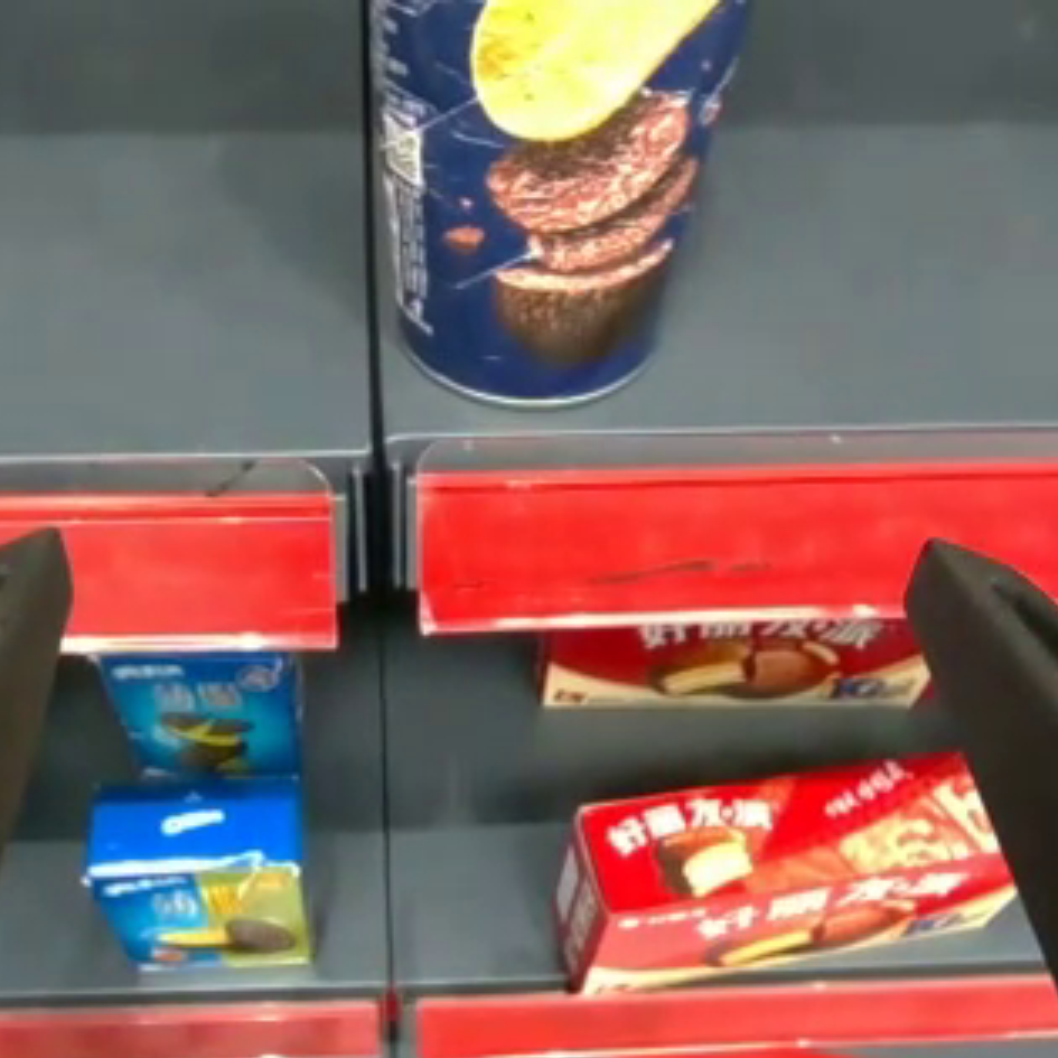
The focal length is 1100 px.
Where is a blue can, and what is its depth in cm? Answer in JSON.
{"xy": [545, 95], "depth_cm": 20.8}
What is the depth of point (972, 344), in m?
0.277
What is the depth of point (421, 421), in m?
0.264
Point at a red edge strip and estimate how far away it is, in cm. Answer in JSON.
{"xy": [330, 1029], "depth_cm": 55.0}
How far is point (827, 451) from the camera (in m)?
0.263
